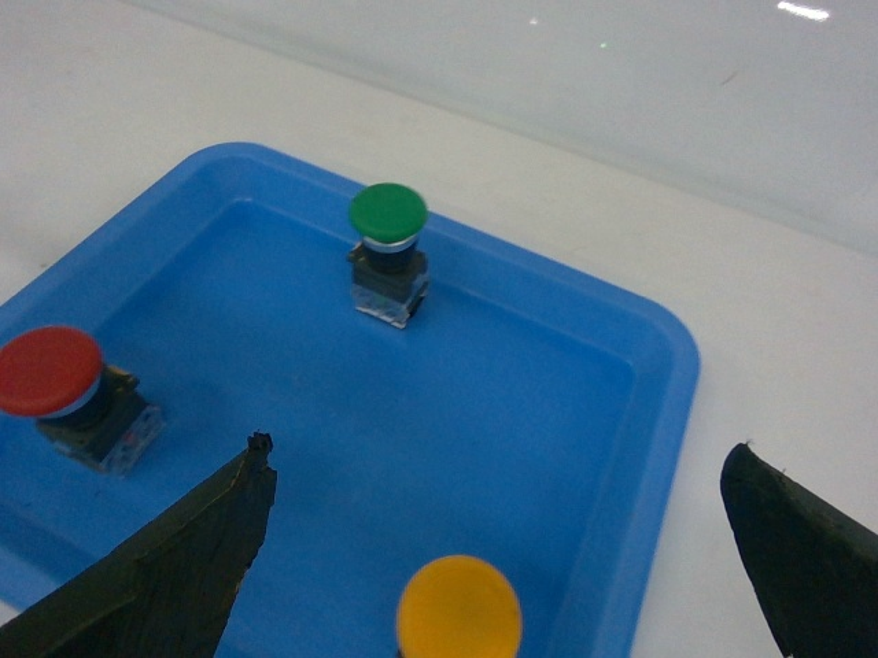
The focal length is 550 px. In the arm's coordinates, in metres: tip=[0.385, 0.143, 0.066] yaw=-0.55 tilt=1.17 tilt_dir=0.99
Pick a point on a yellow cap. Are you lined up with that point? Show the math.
Yellow cap: at (460, 609)
Going straight down, the gripper lands at: (461, 582)
Offset right in the picture ≈ 0.000 m
Offset up in the picture ≈ -0.007 m
Picture right, in the arm's axes = (cos(yaw), sin(yaw)) = (cos(-0.55), sin(-0.55)) = (0.853, -0.523)
Picture up, in the arm's axes = (-sin(yaw), cos(yaw)) = (0.523, 0.853)
Move = offset right × picture right + offset up × picture up = 0.000 × (0.853, -0.523) + (-0.007) × (0.523, 0.853) = (-0.004, -0.006) m
Goal = tip + move = (0.385, 0.143) + (-0.004, -0.006) = (0.381, 0.137) m
Distance to move = √((-0.004)² + (-0.006)²) = 0.007 m
Lined up (within 0.02 m)? 0.007 < 0.02, so yes
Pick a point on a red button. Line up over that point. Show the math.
Red button: at (48, 372)
Going straight down, the gripper lands at: (461, 582)
Offset right in the picture ≈ -0.155 m
Offset up in the picture ≈ 0.069 m
Picture right, in the arm's axes = (cos(yaw), sin(yaw)) = (cos(-0.55), sin(-0.55)) = (0.853, -0.523)
Picture up, in the arm's axes = (-sin(yaw), cos(yaw)) = (0.523, 0.853)
Move = offset right × picture right + offset up × picture up = -0.155 × (0.853, -0.523) + 0.069 × (0.523, 0.853) = (-0.096, 0.140) m
Goal = tip + move = (0.385, 0.143) + (-0.096, 0.140) = (0.289, 0.283) m
Distance to move = √((-0.096)² + 0.140²) = 0.170 m
Lined up already (within 0.02 m)? 0.170 ≥ 0.02, so no
